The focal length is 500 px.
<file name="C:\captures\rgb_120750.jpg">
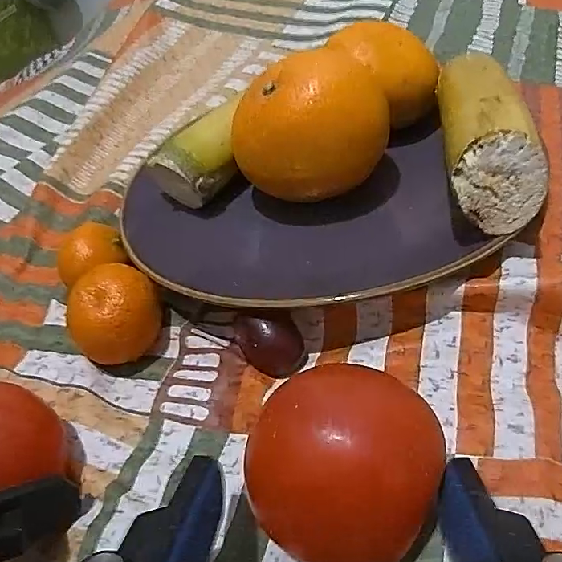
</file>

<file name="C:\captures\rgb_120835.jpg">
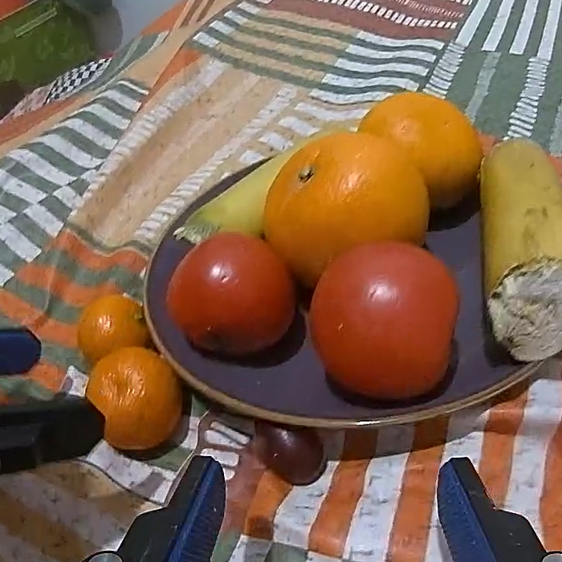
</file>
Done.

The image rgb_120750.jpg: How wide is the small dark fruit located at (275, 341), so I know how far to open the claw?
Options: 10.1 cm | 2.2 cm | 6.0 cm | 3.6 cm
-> 2.2 cm
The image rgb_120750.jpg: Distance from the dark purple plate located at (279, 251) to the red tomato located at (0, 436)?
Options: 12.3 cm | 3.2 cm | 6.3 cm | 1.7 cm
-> 12.3 cm
